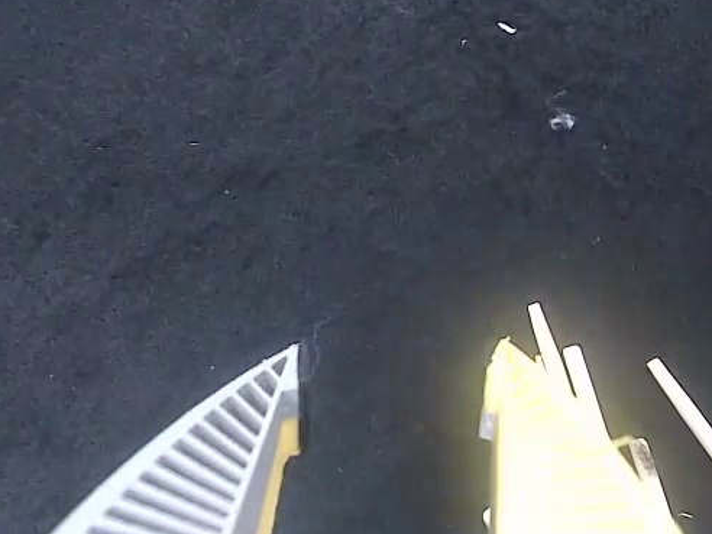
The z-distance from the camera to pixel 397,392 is 8 in.
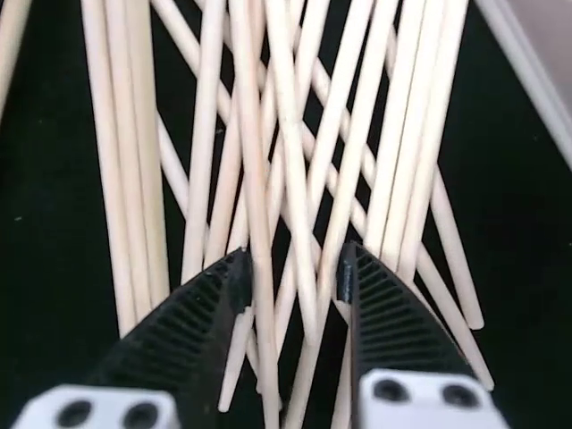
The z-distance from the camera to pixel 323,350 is 6 in.
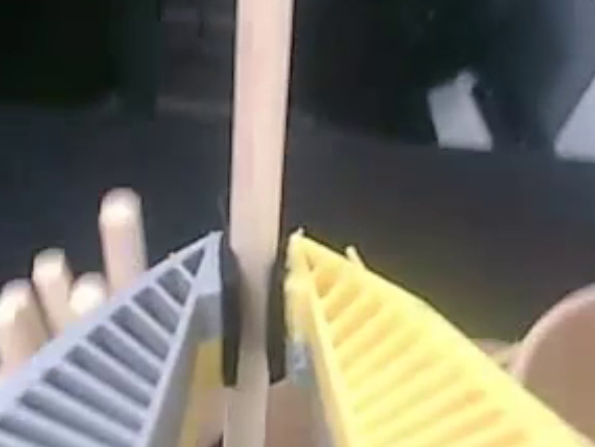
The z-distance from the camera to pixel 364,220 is 16 in.
